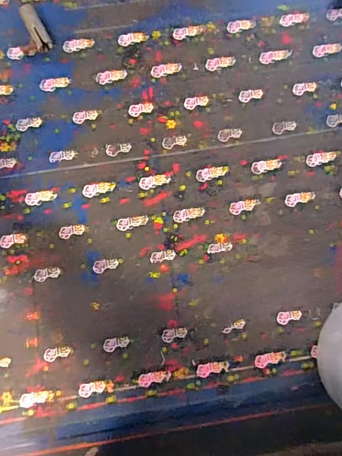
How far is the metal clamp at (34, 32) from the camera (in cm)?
45.9
